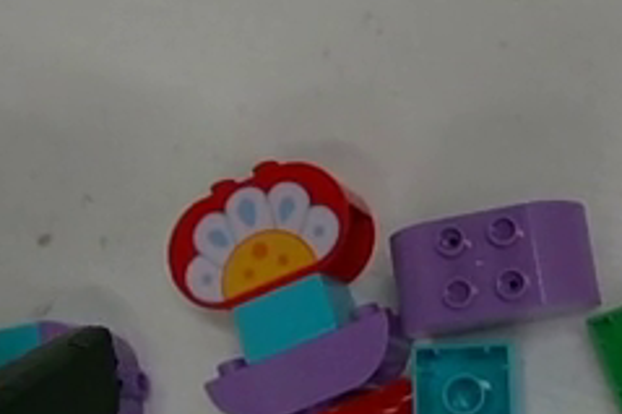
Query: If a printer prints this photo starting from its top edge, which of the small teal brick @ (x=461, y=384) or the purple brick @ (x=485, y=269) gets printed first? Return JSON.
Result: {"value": "the purple brick"}
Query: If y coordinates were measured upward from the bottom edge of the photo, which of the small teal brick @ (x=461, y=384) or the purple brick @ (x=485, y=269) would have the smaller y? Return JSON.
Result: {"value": "the small teal brick"}
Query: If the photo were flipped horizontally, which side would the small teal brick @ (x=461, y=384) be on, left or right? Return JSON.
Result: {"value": "left"}
